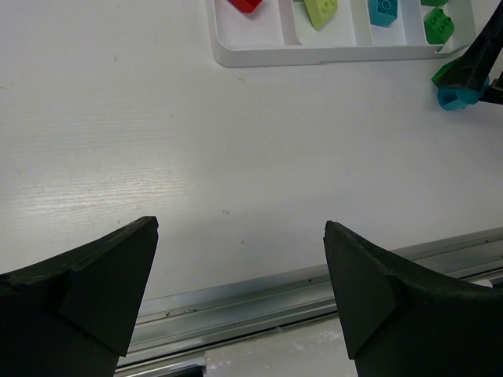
1. If a wipe transition reveals the image starting from the right edge, is the gripper revealed before or after the green brick at [438, 27]?
after
2. After the wrist spins the camera 180 degrees about its viewing axis, where does the green brick at [438, 27] appear, left or right?
left
